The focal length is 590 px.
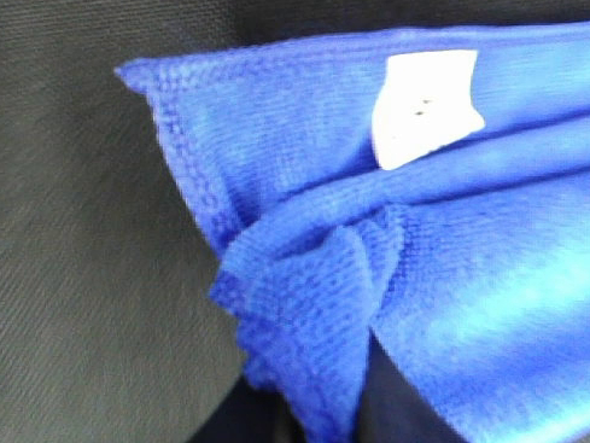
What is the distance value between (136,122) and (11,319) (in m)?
0.081

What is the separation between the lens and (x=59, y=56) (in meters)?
0.184

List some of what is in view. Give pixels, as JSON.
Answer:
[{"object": "white tag", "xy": [422, 104]}, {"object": "pinched blue fabric", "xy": [314, 304]}]

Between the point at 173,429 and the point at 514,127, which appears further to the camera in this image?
the point at 173,429

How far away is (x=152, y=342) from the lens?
213 mm

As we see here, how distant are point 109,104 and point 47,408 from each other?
0.366ft

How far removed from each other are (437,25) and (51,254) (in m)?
0.146

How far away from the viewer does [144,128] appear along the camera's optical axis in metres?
0.191

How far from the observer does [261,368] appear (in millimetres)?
95

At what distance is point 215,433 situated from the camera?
0.079m

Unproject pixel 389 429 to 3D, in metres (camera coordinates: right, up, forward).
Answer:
(0.012, -0.027, 0.078)

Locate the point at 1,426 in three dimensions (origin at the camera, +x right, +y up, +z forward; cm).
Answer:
(-10.5, -7.3, 22.0)

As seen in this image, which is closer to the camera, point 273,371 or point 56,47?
point 273,371

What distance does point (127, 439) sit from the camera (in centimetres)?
22.4

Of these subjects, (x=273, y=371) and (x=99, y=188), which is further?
(x=99, y=188)

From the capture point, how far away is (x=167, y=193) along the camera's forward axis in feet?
0.649

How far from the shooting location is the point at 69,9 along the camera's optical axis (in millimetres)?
180

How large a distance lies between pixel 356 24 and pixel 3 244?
0.135 metres
